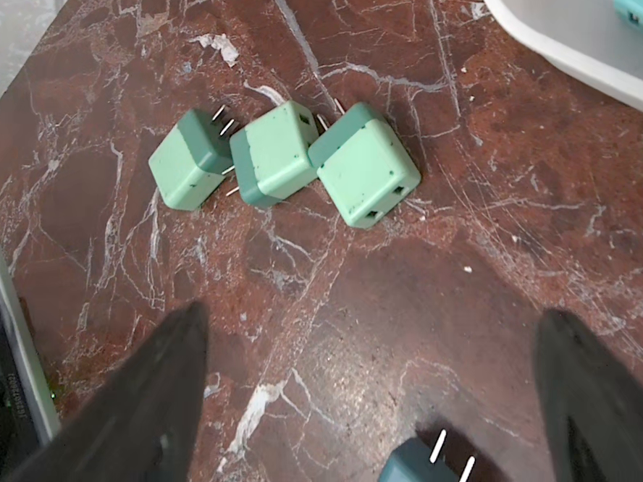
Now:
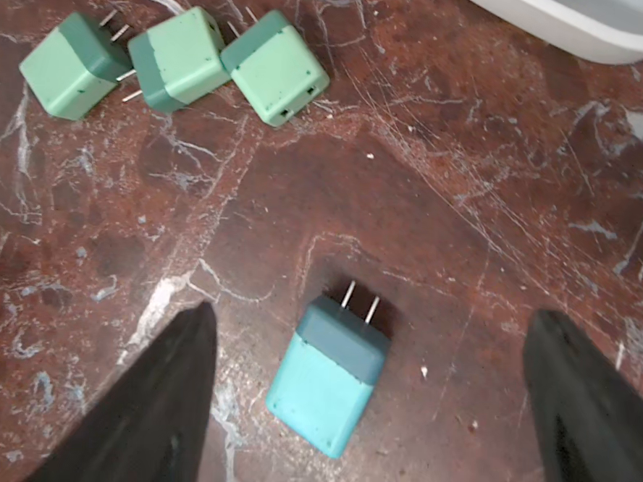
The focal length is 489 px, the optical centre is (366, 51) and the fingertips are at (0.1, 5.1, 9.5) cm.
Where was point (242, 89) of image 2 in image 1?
[327, 188]
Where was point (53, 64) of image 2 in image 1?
[172, 158]
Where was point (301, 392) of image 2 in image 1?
out of view
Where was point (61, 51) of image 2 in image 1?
[178, 146]
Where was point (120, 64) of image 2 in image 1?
[225, 159]
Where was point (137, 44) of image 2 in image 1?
[236, 140]
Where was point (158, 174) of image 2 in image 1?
[259, 271]
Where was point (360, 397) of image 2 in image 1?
out of view
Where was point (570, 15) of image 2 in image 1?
out of view
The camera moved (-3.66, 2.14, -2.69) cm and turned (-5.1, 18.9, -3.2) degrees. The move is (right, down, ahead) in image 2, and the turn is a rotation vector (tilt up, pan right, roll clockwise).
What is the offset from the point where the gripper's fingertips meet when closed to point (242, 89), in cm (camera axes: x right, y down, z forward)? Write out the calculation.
In image 1: (327, 188)
Lens distortion: small
Without the rotation = (327, 188) rotated by (5.1, -18.9, 3.2) degrees = (149, 144)
Shift in x = 149 - 242 = -93 px
Pixels from centre = 149 - 366 = -217 px
Depth = (focal length * move right - pixels from centre * move ahead) / shift = (489 * (-3.66) - (-217) * (-2.69)) / (-93) = (-1789.74 - 583.73) / (-93) = -2373.47 / (-93) = 25.5 cm
Right of the camera: about -6.5 cm
Down from the camera: about 1.8 cm
From the fingertips = (right, down, depth) - fingertips = (-6.5, 1.8, 25.5) - (0.1, 5.1, 9.5) = (-6.6, -3.3, 16.0) cm
Between the fingers? no
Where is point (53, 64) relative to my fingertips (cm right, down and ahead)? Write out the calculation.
In image 1: (172, 158)
Lens distortion: small
Without the rotation = (172, 158) rotated by (5.1, -18.9, 3.2) degrees = (-53, 113)
Shift in x = -53 - 53 = -106 px
Pixels from centre = -53 - 366 = -419 px
Depth = (focal length * move right - pixels from centre * move ahead) / shift = (489 * (-3.66) - (-419) * (-2.69)) / (-106) = (-1789.74 - 1127.11) / (-106) = -2916.85 / (-106) = 27.5 cm
Right of the camera = (x - centre x) * depth / focal length = (53 - 366) * 27.5 / 489 = -17.6 cm
Down from the camera = (y - centre y) * depth / focal length = (64 - 51) * 27.5 / 489 = 0.7 cm
From the fingertips = (right, down, depth) - fingertips = (-17.6, 0.7, 27.5) - (0.1, 5.1, 9.5) = (-17.7, -4.4, 18.0) cm
Between the fingers? no
